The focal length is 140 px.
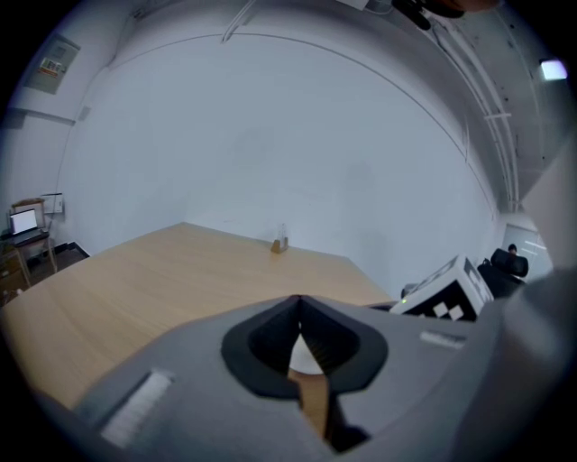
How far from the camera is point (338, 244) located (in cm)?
73.6

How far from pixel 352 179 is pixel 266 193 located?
18.16 inches

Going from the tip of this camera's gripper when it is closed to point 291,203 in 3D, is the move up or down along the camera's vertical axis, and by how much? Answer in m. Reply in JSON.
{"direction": "up", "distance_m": 0.183}

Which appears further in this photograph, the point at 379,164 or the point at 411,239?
the point at 411,239

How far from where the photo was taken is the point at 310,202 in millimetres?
670

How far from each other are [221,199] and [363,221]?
30.36 inches

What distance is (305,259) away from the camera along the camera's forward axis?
23.08 inches

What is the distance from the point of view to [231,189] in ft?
1.993

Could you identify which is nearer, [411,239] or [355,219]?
[355,219]

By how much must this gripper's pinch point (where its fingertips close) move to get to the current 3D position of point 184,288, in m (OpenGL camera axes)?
(-0.239, -0.073, -0.127)

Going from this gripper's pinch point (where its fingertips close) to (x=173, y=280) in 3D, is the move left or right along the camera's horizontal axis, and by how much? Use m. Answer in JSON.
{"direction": "left", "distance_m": 0.275}

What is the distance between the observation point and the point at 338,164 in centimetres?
64.3

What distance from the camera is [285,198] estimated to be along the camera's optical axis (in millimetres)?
650

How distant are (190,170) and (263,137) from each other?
0.396 meters

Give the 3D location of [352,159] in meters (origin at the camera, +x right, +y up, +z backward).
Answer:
(0.331, 0.378, -0.644)

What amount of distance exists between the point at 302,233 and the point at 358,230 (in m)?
0.330

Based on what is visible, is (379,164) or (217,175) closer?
(217,175)

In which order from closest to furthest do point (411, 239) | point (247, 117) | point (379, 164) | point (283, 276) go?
point (283, 276), point (247, 117), point (379, 164), point (411, 239)

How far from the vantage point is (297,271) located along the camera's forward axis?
1.552ft

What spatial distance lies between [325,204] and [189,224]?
703 millimetres

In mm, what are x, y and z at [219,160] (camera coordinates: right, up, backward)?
(-344, 335, -569)

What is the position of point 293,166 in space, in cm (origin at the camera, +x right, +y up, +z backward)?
(1.1, 30.6, -62.1)

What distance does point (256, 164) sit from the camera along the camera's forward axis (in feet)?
1.963

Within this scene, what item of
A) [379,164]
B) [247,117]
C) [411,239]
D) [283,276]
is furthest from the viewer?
[411,239]

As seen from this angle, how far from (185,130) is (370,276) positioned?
1393 millimetres

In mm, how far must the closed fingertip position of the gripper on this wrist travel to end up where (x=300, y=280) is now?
330

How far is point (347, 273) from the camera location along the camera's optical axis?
54.5 centimetres
